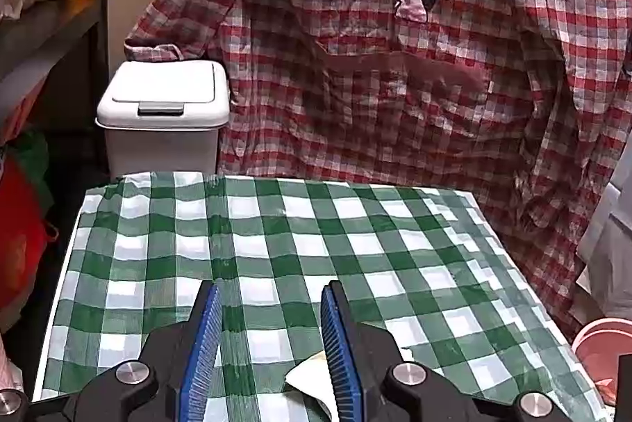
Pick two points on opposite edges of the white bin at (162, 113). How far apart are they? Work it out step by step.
True size: about 18.8 cm
Edge pixels: (96, 119), (228, 116)
Size in the image = sqrt((228 - 96)^2 + (119 - 116)^2) = 132 px
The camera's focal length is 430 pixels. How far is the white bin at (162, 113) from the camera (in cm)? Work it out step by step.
Depth = focal length * true size / size in the image = 430 * 18.8 / 132 = 61.2 cm
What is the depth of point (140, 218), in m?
0.42
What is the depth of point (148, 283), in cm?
35.1
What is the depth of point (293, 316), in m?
0.34
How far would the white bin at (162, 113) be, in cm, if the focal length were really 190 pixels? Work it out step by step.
Depth = focal length * true size / size in the image = 190 * 18.8 / 132 = 27.1 cm
